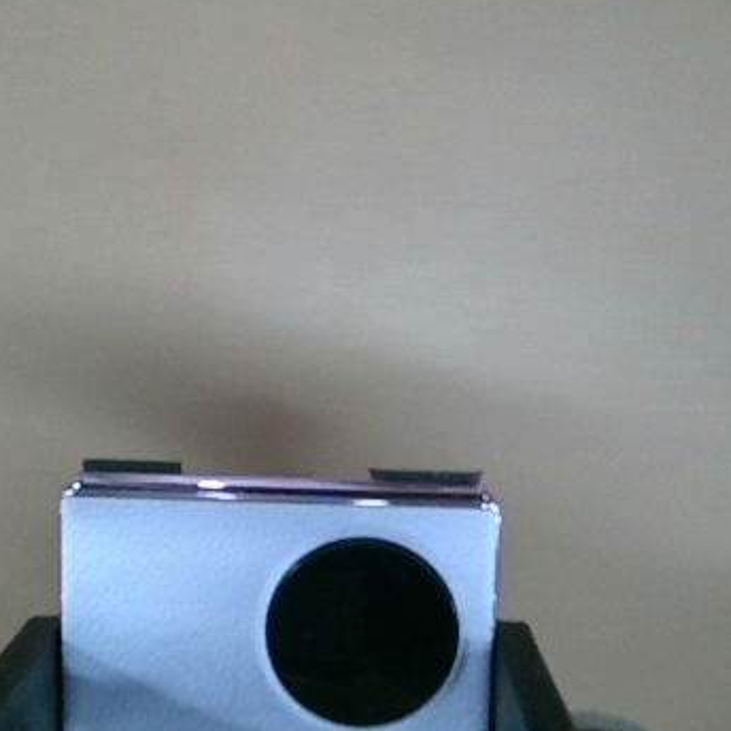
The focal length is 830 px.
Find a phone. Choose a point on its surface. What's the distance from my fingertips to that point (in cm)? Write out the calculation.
Where the fingertips would meet: pixel (284, 649), depth ≈ 16.4 cm
Phone: pixel (279, 638), depth ≈ 13.9 cm
Ahead = object depth - fingertip depth = 13.9 - 16.4 = -2.5 cm
Right of the fingertips ≈ 0.1 cm
Down from the fingertips ≈ -1.1 cm
Straight-line distance = sqrt(ahead^2 + right^2 + down^2) = sqrt((-2.5)^2 + 0.1^2 + (-1.1)^2) = 2.7 cm
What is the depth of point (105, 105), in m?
0.307
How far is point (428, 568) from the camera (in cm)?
13.8
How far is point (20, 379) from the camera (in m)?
0.310
